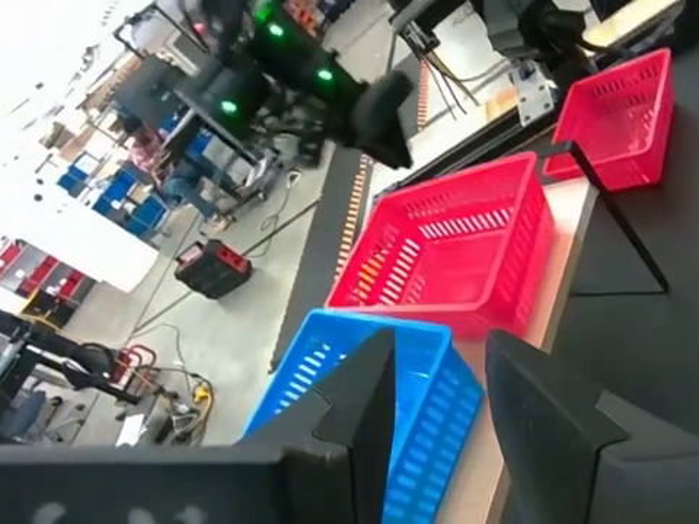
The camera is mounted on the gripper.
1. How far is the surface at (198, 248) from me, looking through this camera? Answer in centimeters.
Estimated at 351.9 cm.
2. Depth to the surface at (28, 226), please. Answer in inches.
I'd estimate 171.0 in.
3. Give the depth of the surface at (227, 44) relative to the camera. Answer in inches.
The depth is 17.0 in.
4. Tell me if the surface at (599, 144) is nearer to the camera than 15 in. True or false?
False
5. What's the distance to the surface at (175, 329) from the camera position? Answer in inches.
164.1 in or so.
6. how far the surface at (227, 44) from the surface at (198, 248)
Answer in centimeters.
roughly 323.6 cm
